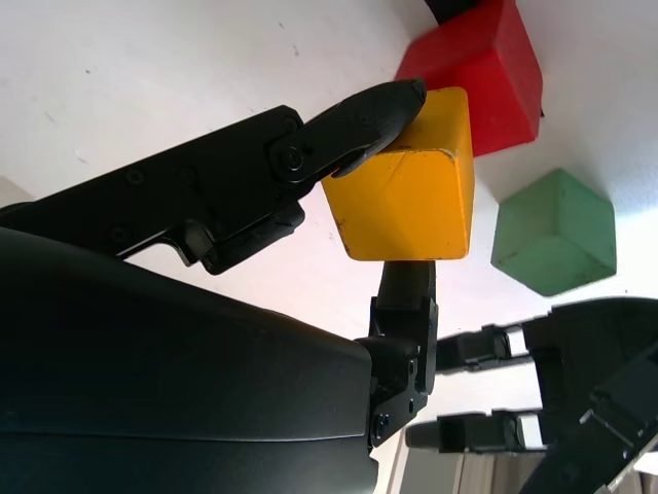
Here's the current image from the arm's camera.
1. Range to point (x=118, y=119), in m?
0.335 m.
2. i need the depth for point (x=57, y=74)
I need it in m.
0.315 m.
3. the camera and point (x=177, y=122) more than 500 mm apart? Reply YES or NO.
NO.
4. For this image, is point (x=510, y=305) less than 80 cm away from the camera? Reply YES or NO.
YES.
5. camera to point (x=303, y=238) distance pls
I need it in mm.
378 mm.
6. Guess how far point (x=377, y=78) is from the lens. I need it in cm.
22.1 cm.
